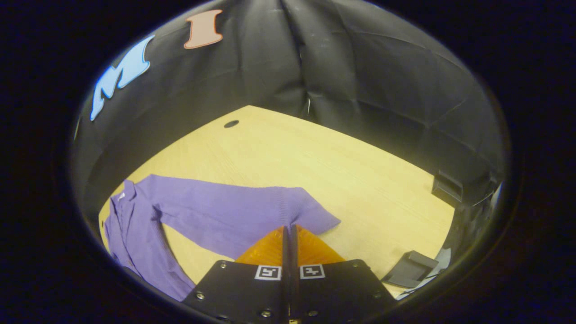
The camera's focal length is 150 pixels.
Q: What depth does the camera see point x=273, y=195 at? In mm, please.
A: 195
Q: Let me know whether point x=227, y=197 is farther from the camera than 100 mm. Return a boolean.
A: True
Q: Point x=255, y=239 vs the table at x=315, y=162: is the first one nearer the camera? Return a boolean.
A: True
